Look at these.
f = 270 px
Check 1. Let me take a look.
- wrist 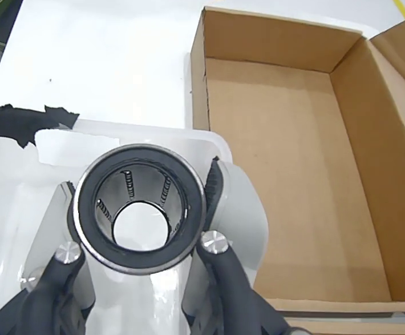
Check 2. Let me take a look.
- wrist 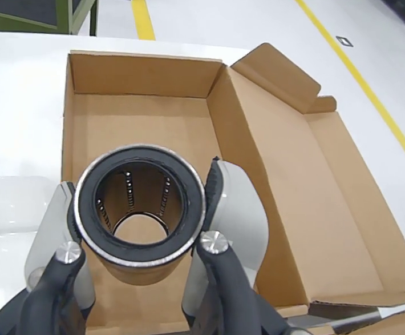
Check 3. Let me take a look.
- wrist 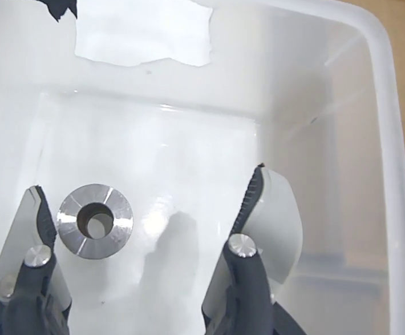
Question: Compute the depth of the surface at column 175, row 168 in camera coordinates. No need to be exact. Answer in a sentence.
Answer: The depth is 8 inches.

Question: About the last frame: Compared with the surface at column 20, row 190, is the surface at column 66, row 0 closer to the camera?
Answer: Yes.

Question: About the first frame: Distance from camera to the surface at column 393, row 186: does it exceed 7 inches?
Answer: Yes.

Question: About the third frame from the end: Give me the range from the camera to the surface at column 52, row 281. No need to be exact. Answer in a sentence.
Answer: I'd say 3 inches.

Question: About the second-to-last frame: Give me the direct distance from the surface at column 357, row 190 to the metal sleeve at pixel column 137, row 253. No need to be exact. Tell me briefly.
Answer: Close to 18 inches.

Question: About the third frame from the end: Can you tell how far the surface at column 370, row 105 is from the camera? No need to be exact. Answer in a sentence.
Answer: It's roughly 14 inches from the lens.

